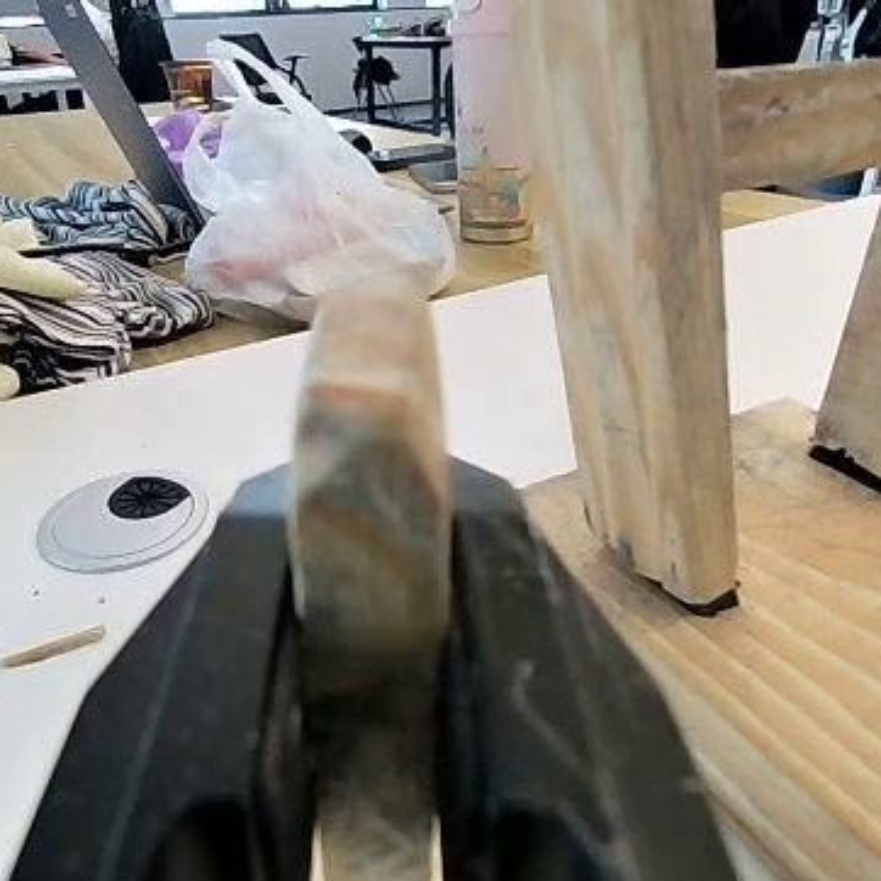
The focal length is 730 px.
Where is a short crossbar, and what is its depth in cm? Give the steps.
Location: (373, 475)
Edges: (295, 605), (449, 605)
Apparent span = 449 - 295 = 154 px
Real span ≈ 1.3 cm
Distance = focal length * real span / apparent span = 730 * 1.3 / 154 = 6.2 cm
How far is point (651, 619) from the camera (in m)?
0.16
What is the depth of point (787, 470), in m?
0.20
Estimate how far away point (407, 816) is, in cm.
7.3
